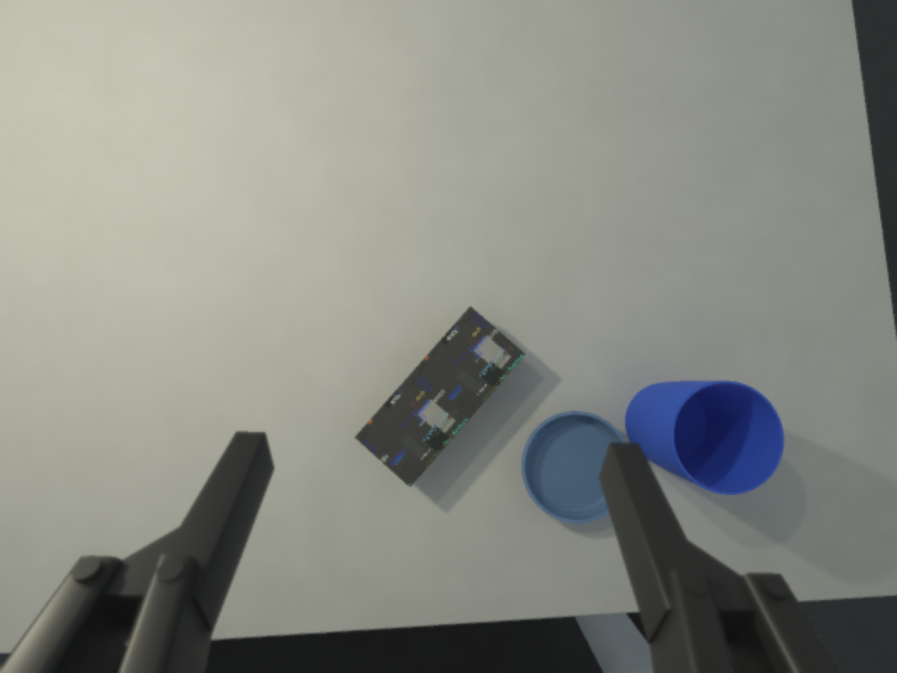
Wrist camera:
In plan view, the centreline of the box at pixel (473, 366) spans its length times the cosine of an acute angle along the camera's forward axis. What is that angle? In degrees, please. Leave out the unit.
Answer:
43
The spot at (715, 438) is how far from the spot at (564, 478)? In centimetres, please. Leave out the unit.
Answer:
14.7
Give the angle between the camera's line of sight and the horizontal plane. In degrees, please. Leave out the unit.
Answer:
86
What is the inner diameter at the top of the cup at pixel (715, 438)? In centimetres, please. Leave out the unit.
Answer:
8.3
